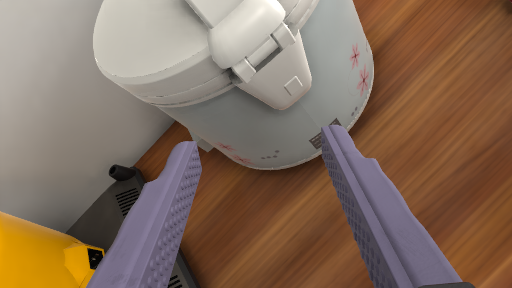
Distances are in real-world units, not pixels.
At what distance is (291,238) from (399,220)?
259 mm

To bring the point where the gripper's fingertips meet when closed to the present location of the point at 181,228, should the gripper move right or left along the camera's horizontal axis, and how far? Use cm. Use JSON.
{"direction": "left", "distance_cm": 2.9}

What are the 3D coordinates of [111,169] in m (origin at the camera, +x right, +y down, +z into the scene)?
(-0.201, 0.035, 0.468)

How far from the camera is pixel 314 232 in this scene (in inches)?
13.10

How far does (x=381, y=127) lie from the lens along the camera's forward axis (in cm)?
34.4

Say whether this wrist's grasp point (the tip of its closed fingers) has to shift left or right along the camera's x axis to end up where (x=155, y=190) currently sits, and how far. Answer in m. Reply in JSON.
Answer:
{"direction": "left", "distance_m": 0.039}

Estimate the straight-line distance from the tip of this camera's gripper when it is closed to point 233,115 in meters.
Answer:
0.11

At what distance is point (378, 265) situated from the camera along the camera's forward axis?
0.09 metres

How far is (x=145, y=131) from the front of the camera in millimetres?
509

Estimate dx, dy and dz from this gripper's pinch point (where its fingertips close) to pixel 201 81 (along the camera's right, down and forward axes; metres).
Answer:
(-0.039, -0.045, 0.063)

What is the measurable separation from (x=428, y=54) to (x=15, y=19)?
0.43 m

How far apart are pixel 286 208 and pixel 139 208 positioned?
0.26 m

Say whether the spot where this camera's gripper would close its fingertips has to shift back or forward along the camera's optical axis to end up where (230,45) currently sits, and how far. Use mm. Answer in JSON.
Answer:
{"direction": "forward", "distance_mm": 36}

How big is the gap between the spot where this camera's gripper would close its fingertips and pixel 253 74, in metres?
0.07

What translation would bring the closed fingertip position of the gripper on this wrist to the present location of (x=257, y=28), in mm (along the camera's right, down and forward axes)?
(-1, -72, 34)

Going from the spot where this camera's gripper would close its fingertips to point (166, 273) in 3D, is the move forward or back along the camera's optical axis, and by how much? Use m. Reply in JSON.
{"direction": "back", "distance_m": 0.063}

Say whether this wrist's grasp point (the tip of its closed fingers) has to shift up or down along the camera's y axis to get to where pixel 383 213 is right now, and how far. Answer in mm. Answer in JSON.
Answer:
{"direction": "down", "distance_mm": 18}

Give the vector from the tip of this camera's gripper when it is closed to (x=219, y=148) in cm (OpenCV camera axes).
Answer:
(-4.0, 0.2, 18.7)

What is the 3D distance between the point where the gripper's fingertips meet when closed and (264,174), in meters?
0.23

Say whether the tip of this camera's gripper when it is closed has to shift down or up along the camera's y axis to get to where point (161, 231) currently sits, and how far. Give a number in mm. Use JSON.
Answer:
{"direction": "down", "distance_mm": 25}
